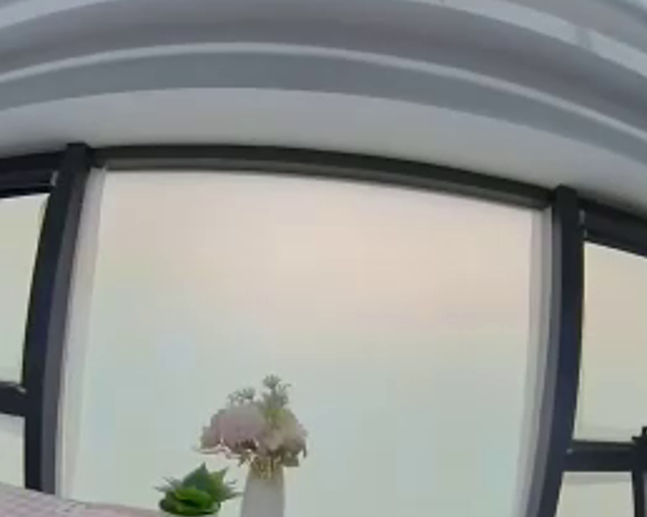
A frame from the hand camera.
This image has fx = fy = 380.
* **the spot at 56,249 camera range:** 114.0 centimetres
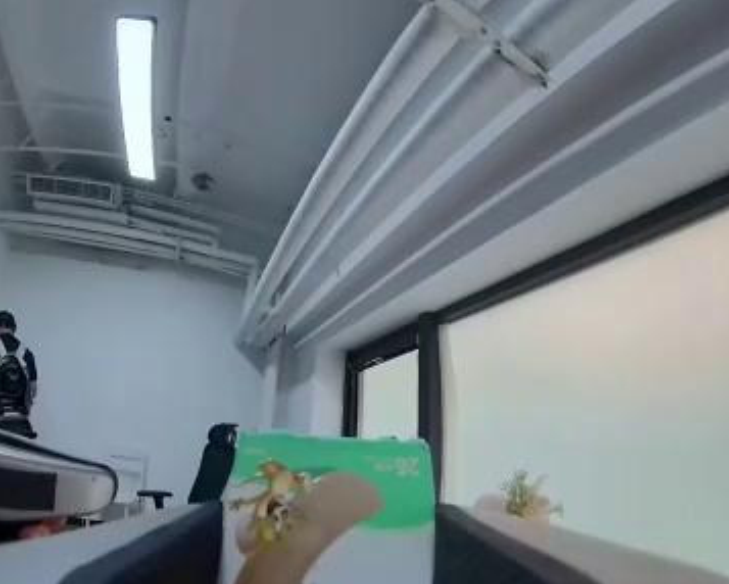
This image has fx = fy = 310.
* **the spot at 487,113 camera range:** 85.0 centimetres
